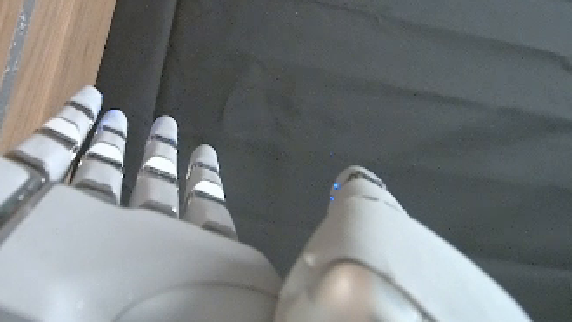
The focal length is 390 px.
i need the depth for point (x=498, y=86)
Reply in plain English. That's 64.9 centimeters.
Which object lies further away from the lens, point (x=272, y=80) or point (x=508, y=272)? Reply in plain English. My answer is point (x=508, y=272).
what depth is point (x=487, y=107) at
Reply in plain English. Approximately 64.7 centimeters.
